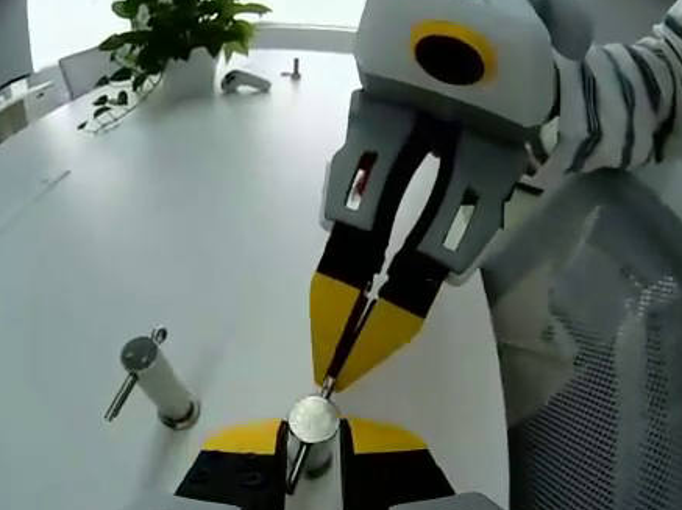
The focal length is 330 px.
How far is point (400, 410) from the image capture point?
0.18 m

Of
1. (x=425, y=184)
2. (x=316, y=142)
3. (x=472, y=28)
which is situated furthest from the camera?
(x=316, y=142)

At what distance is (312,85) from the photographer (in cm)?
82.2

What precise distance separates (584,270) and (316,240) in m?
0.23

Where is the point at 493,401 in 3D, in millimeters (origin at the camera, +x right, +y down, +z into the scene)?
(106, 96, 190)

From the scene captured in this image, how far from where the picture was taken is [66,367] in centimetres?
16.1

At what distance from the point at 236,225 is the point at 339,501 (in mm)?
248

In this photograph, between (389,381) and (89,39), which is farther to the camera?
(89,39)

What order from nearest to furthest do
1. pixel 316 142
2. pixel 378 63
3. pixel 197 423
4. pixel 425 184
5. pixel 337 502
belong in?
pixel 378 63
pixel 337 502
pixel 197 423
pixel 425 184
pixel 316 142

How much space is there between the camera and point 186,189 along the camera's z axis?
0.34 meters

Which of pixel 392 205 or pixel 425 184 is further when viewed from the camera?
pixel 425 184

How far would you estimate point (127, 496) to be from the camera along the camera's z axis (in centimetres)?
11.3

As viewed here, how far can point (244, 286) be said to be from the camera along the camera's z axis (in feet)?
0.80

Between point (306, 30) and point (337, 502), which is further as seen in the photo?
point (306, 30)

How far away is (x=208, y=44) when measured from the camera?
0.57 meters

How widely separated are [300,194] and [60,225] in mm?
287

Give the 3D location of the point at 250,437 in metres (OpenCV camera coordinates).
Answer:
(-0.027, 0.057, 0.089)

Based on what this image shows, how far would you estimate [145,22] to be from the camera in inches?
20.75

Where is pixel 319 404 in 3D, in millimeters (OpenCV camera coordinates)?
(-8, 58, 118)

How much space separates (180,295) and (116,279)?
0.07 meters

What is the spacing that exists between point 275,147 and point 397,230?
0.775ft

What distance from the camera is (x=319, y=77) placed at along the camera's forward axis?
926 mm

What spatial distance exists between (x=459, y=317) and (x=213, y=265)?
202 millimetres
